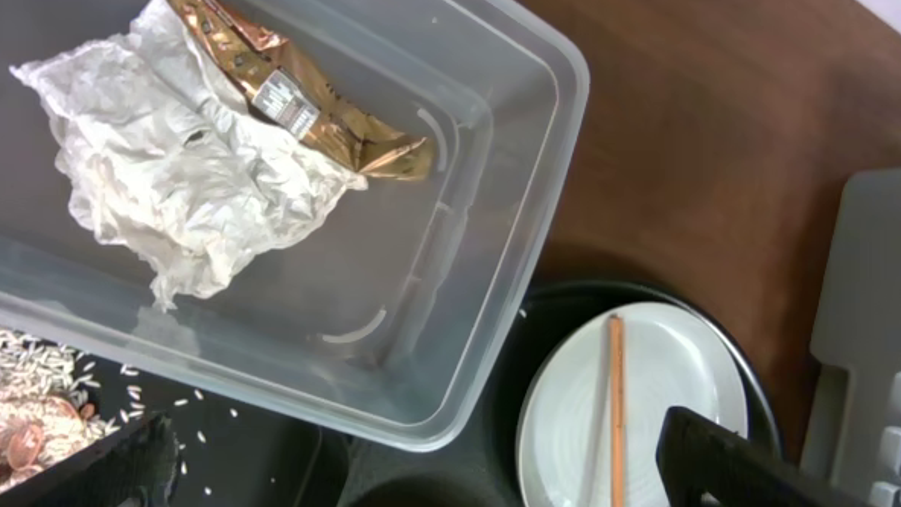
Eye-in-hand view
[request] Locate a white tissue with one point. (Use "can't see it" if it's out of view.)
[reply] (x=195, y=168)
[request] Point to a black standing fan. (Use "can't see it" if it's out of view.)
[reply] can't see it
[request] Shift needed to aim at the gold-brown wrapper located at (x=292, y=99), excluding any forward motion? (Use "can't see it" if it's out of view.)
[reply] 64 mm left; 36 mm up
